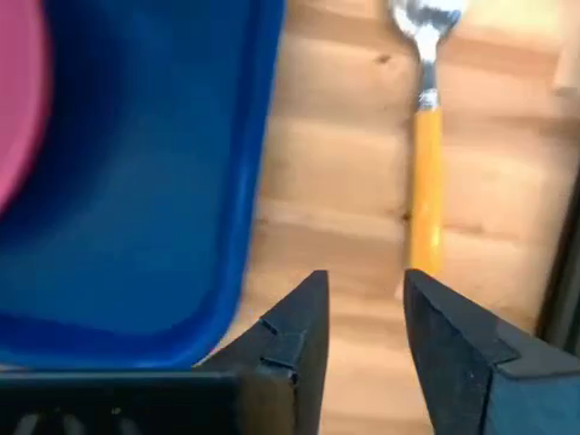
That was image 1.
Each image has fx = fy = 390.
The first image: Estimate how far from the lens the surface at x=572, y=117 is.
The surface at x=572, y=117 sits about 20.2cm away.
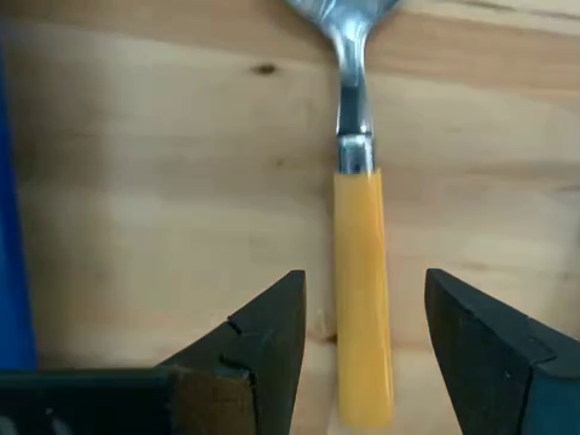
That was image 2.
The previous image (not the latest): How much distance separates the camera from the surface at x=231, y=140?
Depth: 22.3cm.
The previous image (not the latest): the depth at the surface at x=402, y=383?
23.8cm, roughly.
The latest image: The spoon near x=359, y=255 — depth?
It's 11.7cm away.
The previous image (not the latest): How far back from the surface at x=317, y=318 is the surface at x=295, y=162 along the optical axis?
About 14.8cm further away.
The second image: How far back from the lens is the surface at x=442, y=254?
Its depth is about 12.4cm.
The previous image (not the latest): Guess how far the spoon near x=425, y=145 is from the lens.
20.9cm or so.
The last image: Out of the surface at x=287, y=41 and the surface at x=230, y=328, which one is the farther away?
I'd go with the surface at x=287, y=41.
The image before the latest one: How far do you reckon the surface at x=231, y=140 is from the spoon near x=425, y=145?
Estimated: 10.8cm.
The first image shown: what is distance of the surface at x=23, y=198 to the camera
Around 24.1cm.
